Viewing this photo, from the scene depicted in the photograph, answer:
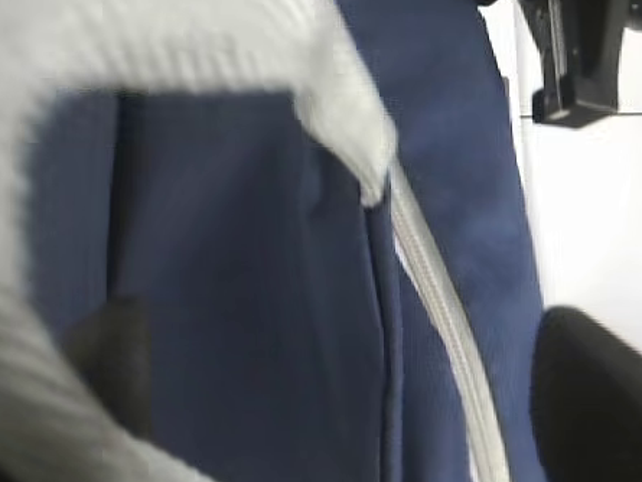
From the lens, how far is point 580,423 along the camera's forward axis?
0.342 feet

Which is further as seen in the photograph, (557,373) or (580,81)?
(580,81)

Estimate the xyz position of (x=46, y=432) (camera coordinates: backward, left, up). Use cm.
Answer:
(-8.5, 3.2, -2.2)

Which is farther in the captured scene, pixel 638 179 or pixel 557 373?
pixel 638 179

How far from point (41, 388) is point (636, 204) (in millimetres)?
813

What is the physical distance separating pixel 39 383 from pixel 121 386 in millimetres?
24

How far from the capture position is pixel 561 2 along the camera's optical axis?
0.232 m

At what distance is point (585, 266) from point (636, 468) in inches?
29.91

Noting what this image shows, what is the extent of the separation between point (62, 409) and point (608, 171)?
799mm

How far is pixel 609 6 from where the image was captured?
0.718 feet

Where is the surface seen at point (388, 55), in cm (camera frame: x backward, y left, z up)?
(-20.5, -2.0, 5.5)

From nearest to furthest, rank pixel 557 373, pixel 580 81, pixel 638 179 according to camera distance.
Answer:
pixel 557 373 → pixel 580 81 → pixel 638 179

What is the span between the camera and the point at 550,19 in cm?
23.5

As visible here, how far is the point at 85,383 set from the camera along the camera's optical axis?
96 millimetres

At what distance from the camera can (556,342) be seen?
112 mm

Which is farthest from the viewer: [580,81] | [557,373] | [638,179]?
[638,179]

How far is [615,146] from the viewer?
2.605 feet

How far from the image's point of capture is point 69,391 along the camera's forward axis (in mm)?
91

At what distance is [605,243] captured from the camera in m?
0.802

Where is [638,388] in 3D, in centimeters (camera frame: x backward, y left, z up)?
(-9.2, -4.0, -1.9)

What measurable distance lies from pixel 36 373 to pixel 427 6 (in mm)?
176
